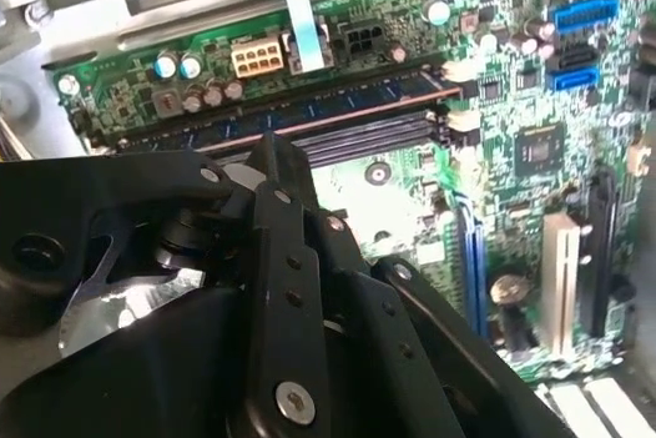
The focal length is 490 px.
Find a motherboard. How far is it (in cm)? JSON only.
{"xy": [469, 121], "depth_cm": 19.3}
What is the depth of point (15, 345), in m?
0.066
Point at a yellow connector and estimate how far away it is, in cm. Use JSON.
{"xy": [258, 56], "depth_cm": 18.8}
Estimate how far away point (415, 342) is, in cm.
8.5
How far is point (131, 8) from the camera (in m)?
0.202
